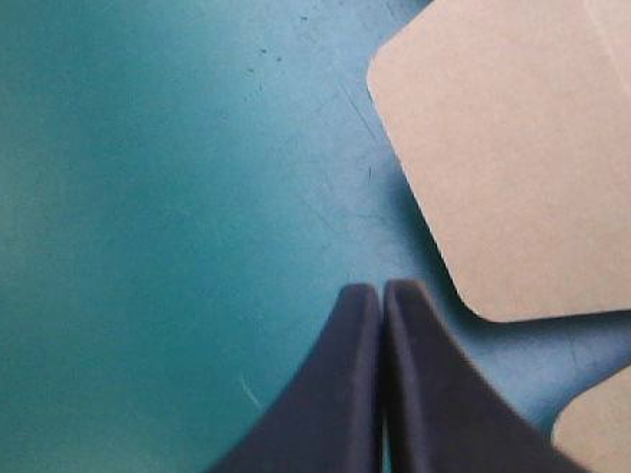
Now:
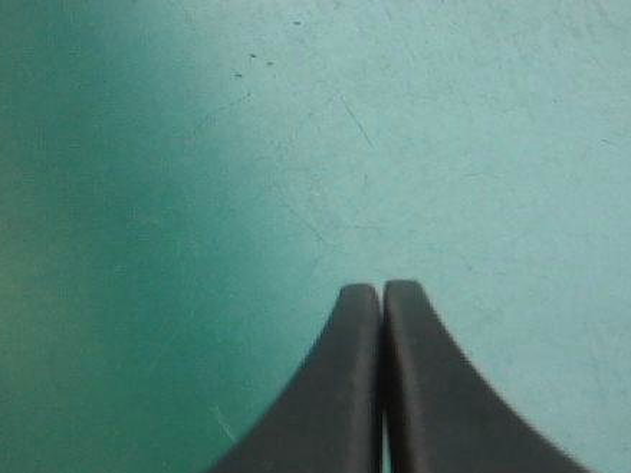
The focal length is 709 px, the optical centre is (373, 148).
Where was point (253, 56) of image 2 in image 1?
[264, 52]
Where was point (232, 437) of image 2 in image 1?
[256, 403]
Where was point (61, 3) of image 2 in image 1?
out of view
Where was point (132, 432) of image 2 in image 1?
[168, 398]
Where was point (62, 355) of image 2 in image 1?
[103, 331]
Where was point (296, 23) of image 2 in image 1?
[304, 18]
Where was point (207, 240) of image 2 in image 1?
[227, 228]
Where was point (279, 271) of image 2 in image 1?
[292, 256]
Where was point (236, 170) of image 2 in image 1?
[251, 162]
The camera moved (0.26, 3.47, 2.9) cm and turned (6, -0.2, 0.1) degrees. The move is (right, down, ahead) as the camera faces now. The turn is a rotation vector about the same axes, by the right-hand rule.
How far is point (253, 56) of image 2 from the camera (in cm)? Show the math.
Match in image 1: (264, 52)
Lens distortion: small
Corrected for the turn = (264, 52) rotated by (-6, 0.2, -0.1) degrees = (267, 127)
Parallax in y = 127 - 56 = 71 px
Pixels from centre = 127 - 148 = -21 px
Depth = (focal length × move down - pixels from centre × move ahead) / parallax = (709 × 3.47 - (-21) × 2.9) / 71 = (2460.23 - (-60.9)) / 71 = 2521.13 / 71 = 35.5 cm
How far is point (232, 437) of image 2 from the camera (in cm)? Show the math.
Match in image 1: (256, 403)
Lens distortion: small
Corrected for the turn = (256, 403) rotated by (-6, 0.2, -0.1) degrees = (254, 490)
Parallax in y = 490 - 437 = 53 px
Pixels from centre = 490 - 148 = 342 px
Depth = (focal length × move down - pixels from centre × move ahead) / parallax = (709 × 3.47 - 342 × 2.9) / 53 = (2460.23 - 991.8) / 53 = 1468.43 / 53 = 27.7 cm
